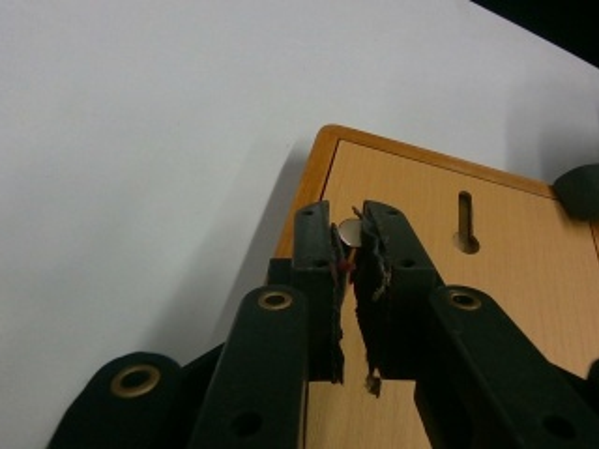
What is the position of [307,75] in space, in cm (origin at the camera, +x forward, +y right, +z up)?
(21.8, 0.5, 8.0)

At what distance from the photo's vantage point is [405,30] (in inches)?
11.12

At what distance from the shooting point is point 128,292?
0.13 metres

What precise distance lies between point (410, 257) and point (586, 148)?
0.885 feet

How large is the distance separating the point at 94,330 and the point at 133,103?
0.10 meters

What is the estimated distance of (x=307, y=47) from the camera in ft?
0.77

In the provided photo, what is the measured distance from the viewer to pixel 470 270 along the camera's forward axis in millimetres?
128

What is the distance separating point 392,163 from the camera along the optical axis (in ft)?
0.53

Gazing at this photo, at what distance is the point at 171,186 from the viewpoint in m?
0.15

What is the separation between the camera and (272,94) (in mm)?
201

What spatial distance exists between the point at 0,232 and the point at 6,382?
4.6 cm

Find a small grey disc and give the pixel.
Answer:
(347, 231)

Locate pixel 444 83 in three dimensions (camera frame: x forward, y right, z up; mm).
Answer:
(260, 94, 91)

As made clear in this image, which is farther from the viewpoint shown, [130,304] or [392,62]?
[392,62]

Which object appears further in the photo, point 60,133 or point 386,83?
point 386,83

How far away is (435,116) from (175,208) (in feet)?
0.53

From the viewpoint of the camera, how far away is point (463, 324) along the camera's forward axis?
0.205 ft
